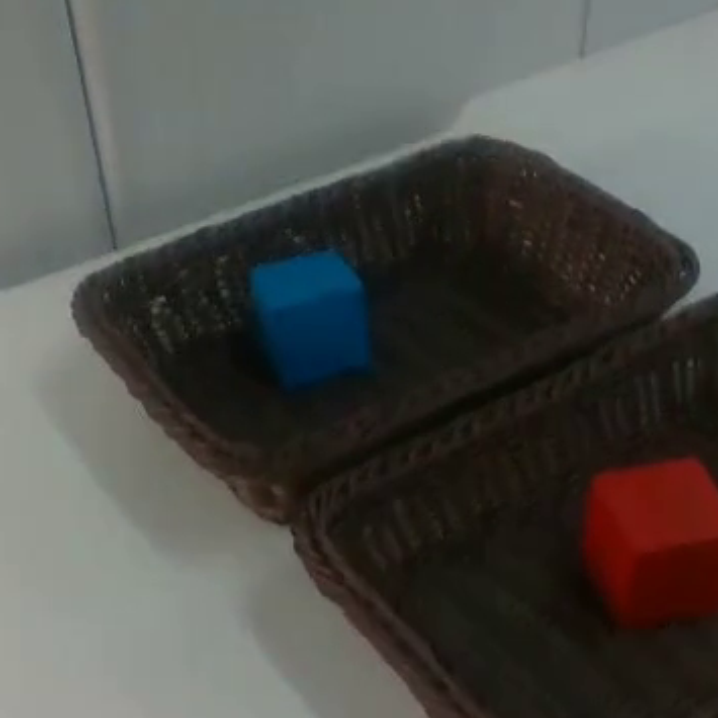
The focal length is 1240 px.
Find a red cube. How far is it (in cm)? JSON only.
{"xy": [664, 539], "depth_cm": 50.7}
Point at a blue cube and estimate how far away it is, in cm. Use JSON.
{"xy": [308, 296], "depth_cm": 62.9}
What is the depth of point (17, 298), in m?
0.77
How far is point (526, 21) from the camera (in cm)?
91.8
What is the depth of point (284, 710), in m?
0.53
